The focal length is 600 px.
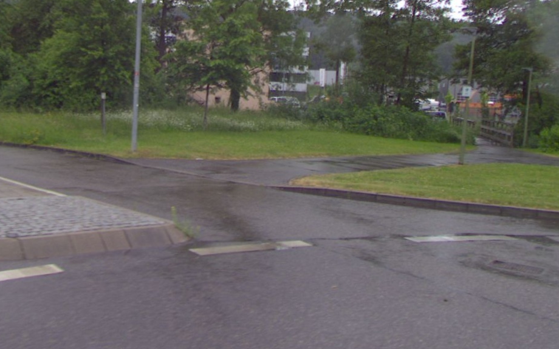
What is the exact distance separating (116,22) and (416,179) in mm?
12800

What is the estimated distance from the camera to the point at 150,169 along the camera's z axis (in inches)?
553

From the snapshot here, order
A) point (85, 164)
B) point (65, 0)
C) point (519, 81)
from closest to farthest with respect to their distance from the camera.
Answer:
point (85, 164) < point (65, 0) < point (519, 81)

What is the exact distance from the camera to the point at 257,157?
1812cm

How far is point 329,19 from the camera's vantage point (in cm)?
4087

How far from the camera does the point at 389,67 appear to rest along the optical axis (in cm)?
3668

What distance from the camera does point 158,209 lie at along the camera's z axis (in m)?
8.48

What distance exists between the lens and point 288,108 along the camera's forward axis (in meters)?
37.7

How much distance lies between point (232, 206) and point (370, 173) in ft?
21.2

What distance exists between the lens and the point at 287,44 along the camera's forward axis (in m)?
31.7

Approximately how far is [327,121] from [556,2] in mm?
14293

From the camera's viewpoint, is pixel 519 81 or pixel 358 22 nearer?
pixel 358 22

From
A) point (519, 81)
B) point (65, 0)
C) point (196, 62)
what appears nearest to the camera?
point (65, 0)

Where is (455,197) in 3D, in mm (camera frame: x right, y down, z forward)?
(2926, 347, 11080)

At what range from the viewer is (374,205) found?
35.0ft

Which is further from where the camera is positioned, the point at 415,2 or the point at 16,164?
the point at 415,2

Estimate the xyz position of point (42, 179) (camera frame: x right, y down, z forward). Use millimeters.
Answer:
(-4316, 133, 10535)

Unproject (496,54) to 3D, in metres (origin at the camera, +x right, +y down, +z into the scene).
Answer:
(14.43, -7.96, 43.51)

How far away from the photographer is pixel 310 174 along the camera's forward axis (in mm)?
14540

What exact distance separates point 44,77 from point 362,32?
18728 mm

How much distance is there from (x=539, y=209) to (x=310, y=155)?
32.3ft

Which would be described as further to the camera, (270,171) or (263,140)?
(263,140)

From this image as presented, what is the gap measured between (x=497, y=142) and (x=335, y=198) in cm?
2651
